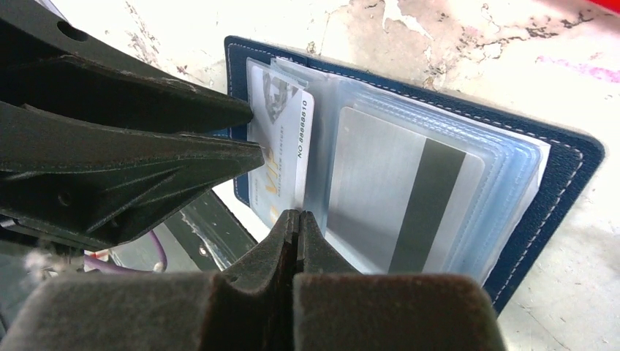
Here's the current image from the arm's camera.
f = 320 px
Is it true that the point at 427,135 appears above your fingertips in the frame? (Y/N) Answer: Y.
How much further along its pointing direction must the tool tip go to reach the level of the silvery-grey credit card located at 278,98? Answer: Roughly 1.5 inches.
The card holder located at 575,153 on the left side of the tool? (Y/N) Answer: N.
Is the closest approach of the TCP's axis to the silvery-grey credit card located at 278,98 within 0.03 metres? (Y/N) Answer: N.
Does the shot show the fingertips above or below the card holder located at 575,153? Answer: Below.
